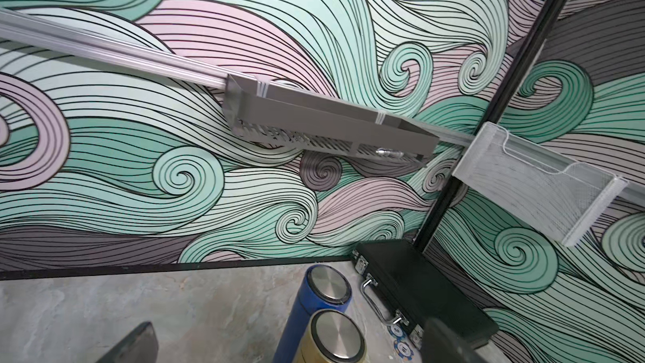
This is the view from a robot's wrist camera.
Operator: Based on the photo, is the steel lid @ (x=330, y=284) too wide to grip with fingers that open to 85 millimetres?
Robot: No.
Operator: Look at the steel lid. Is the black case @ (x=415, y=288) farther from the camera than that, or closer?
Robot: Farther.
